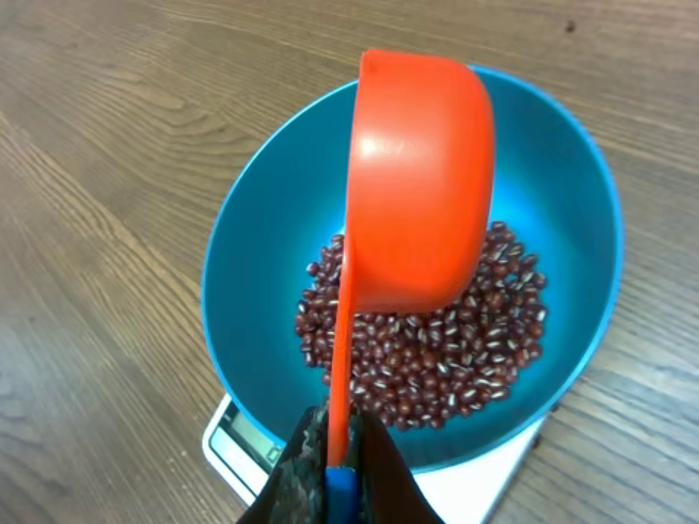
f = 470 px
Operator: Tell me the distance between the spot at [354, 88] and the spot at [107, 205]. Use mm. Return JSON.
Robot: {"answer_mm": 313}
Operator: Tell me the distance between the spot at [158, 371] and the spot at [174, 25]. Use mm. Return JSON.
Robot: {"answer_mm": 378}
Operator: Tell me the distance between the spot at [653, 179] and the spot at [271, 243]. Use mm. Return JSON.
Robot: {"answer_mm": 206}
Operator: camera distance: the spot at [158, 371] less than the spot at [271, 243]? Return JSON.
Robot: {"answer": false}
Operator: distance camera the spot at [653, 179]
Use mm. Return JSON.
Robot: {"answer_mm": 250}
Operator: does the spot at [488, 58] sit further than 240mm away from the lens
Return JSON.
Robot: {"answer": true}
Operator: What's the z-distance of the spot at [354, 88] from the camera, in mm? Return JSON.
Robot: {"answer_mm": 217}
